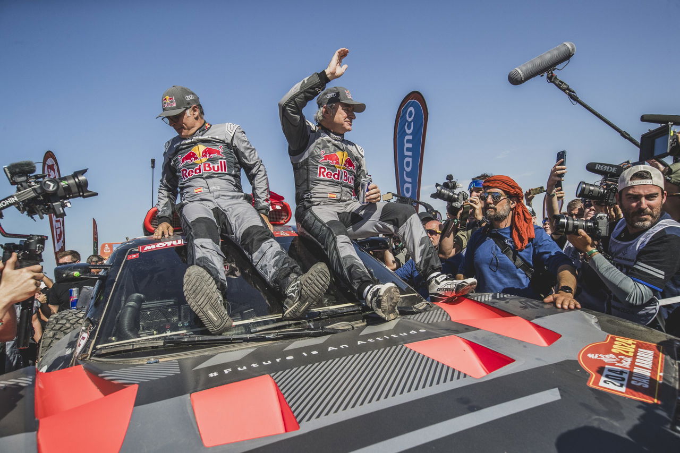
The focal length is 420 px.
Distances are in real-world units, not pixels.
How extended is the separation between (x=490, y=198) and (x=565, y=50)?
1.75 meters

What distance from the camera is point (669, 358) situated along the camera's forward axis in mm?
1771

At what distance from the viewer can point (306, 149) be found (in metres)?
3.72

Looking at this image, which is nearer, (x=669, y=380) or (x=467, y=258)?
(x=669, y=380)

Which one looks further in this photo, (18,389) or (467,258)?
(467,258)

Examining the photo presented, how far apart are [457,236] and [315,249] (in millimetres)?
2962

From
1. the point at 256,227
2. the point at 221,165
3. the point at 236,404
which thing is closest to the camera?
the point at 236,404

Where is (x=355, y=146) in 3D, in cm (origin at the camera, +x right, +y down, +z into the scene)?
(15, -75, 396)

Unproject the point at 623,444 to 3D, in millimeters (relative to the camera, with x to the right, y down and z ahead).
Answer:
(799, 614, 1187)

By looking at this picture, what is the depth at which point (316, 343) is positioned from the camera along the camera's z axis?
2088 millimetres

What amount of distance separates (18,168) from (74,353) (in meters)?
0.99

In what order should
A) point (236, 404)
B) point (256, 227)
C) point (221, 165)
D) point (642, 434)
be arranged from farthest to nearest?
1. point (221, 165)
2. point (256, 227)
3. point (236, 404)
4. point (642, 434)

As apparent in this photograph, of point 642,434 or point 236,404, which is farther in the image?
point 236,404

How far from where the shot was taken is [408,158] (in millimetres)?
9273

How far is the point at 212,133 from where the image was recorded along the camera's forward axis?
3746 mm

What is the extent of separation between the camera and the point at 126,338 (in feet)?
7.12

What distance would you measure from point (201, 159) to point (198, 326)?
1773 mm

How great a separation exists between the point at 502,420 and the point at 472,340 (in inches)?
30.3

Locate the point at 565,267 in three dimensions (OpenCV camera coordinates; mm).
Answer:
(1681, 305, 3137)

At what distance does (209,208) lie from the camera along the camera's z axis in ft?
11.1

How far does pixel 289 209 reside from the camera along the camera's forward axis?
4176 mm

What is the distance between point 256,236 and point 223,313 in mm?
835

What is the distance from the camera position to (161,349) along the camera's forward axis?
2084mm
